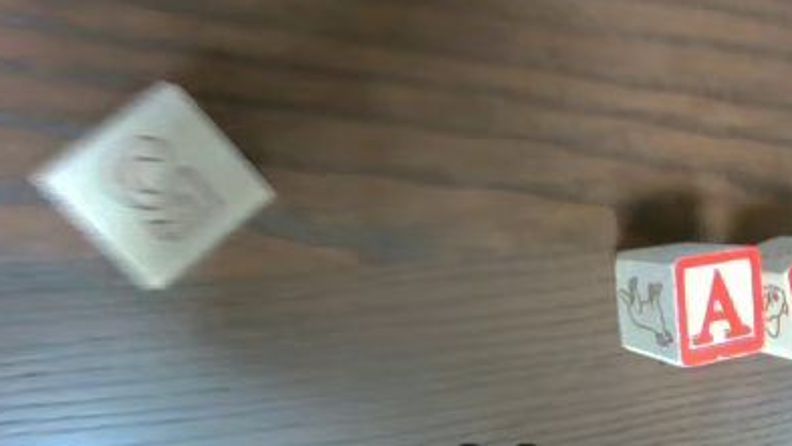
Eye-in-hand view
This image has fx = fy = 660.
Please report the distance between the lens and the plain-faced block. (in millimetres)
127mm from the camera.
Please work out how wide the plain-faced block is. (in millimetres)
Roughly 32mm.
